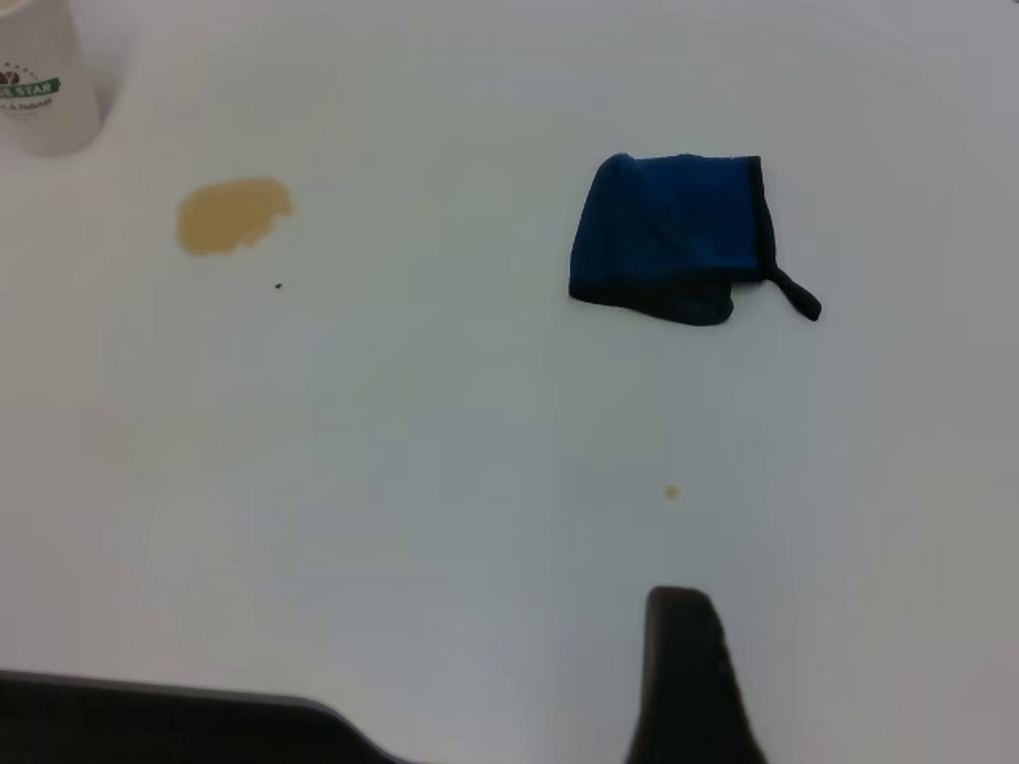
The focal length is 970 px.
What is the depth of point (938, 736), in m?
0.448
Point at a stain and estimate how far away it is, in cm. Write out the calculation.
Position in the image: (225, 215)
Endpoints: (177, 228), (290, 203)
Size in pixels = √((290 - 177)² + (228 - 203)²) = 116 px
Actual size ≈ 7.2 cm
Distance from the camera = focal length · actual size / size in pixels = 970 · 7.2 / 116 = 60.2 cm
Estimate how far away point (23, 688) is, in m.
0.461
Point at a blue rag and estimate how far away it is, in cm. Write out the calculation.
Position in the image: (674, 229)
Endpoints: (575, 240), (774, 240)
Size in pixels = 774 - 575 = 199 px
Actual size ≈ 12.3 cm
Distance from the camera = focal length · actual size / size in pixels = 970 · 12.3 / 199 = 60.0 cm
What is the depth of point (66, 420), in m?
0.539
